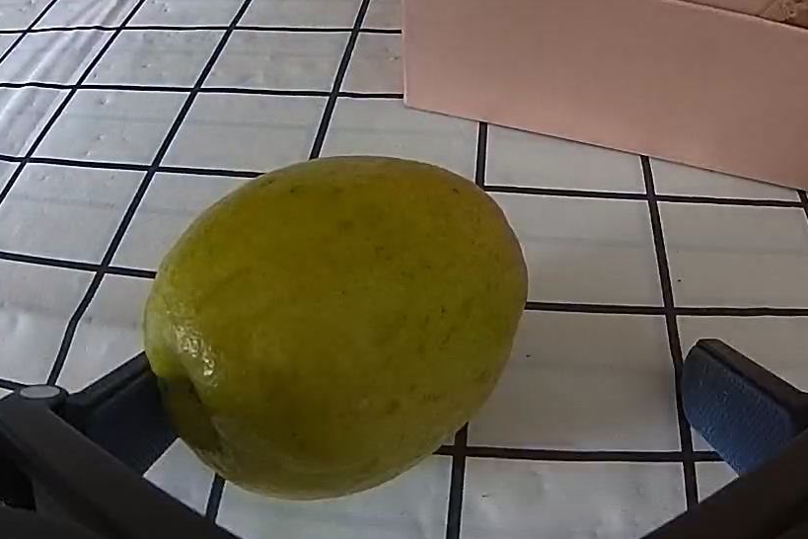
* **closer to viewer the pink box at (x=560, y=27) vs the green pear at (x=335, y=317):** The green pear.
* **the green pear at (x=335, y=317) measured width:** 6.2 cm.
